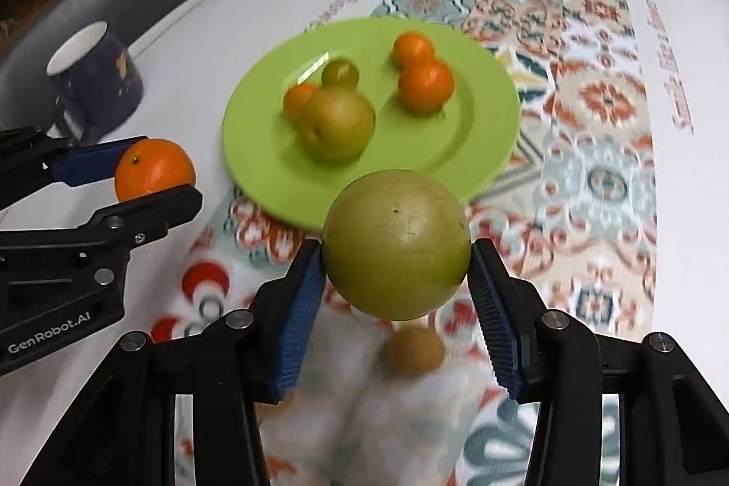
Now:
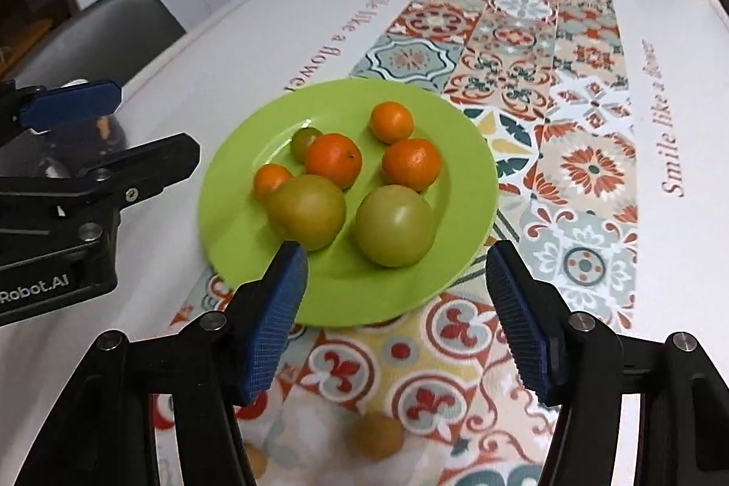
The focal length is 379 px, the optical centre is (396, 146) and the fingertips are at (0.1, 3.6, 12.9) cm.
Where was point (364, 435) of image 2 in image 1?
[400, 354]
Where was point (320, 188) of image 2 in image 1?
[350, 97]
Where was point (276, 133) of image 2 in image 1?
[300, 64]
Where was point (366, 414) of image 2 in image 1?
[402, 330]
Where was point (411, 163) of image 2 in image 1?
[434, 82]
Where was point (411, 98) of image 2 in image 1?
[432, 31]
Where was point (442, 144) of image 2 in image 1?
[463, 71]
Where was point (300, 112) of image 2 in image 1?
[322, 46]
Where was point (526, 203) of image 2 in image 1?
[546, 127]
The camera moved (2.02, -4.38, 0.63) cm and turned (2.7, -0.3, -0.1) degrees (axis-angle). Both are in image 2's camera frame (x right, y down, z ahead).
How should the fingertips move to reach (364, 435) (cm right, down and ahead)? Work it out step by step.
Same point in image 1: (400, 354)
Lens distortion: too large to triangulate
Estimated depth ≈ 14.9 cm
Right of the camera ≈ -1.6 cm
Down from the camera ≈ 14.6 cm
From the fingertips = (right, down, depth) − fingertips = (-1.6, 14.6, 14.9) − (0.1, 3.6, 12.9) = (-1.7, 11.0, 2.0) cm
If I closed now, would that point be between the fingertips? no
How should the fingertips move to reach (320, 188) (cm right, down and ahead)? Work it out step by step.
Same point in image 1: (350, 97)
Lens distortion: small
With the camera's turn undone = (350, 97) rotated by (-2.7, 0.3, 0.1) degrees = (352, 115)
Shift in y = 115 − 188 = -73 px
Pixels from centre = 115 − 146 = -31 px
Depth = (focal length × move down − pixels from centre × move ahead) / shift = (379 × (-4.38) − (-31) × 0.63) / (-73) = (-1660.02 − (-19.53)) / (-73) = -1640.49 / (-73) = 22.5 cm
Right of the camera = (x − centre x) × depth / focal length = (320 − 396) × 22.5 / 379 = -4.5 cm
Down from the camera = (y − centre y) × depth / focal length = (188 − 146) × 22.5 / 379 = 2.5 cm
From the fingertips = (right, down, depth) − fingertips = (-4.5, 2.5, 22.5) − (0.1, 3.6, 12.9) = (-4.6, -1.1, 9.6) cm
If I closed now, would that point be between the fingertips? no
